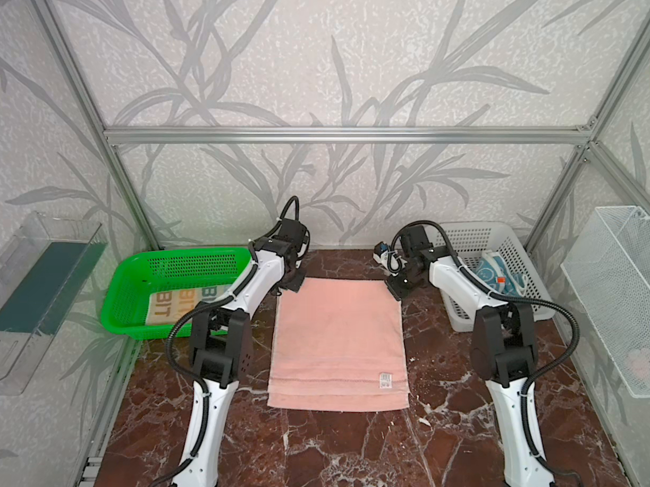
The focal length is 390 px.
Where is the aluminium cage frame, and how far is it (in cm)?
(116, 138), 95.5 cm
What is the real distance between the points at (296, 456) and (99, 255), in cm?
58.2
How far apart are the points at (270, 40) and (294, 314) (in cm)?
63.6
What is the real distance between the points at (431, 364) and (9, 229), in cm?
93.5
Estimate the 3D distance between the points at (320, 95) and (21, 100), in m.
0.594
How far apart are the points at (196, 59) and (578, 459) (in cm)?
119.8
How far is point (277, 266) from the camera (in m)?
0.770
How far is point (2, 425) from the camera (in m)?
0.696
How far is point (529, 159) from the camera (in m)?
1.051
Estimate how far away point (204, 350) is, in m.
0.652
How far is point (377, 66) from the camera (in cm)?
86.9
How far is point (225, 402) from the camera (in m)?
0.669
